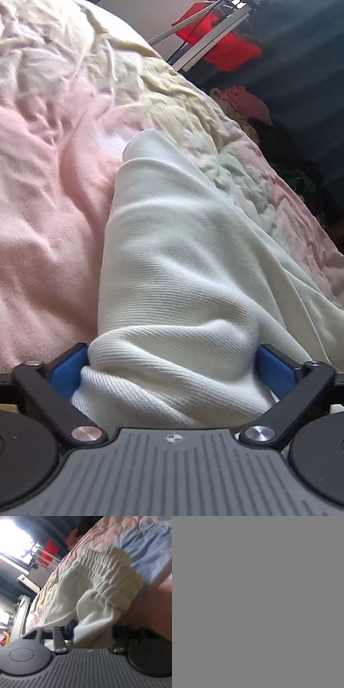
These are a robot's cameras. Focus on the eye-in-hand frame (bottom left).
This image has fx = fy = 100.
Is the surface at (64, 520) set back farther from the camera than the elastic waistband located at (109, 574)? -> Yes
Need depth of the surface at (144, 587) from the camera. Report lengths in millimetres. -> 142 millimetres
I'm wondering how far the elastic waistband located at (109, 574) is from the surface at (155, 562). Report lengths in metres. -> 0.120 metres
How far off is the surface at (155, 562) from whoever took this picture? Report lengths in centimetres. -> 13.9 centimetres
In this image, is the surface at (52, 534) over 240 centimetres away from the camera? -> No
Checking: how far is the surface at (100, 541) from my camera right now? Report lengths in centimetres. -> 34.3 centimetres
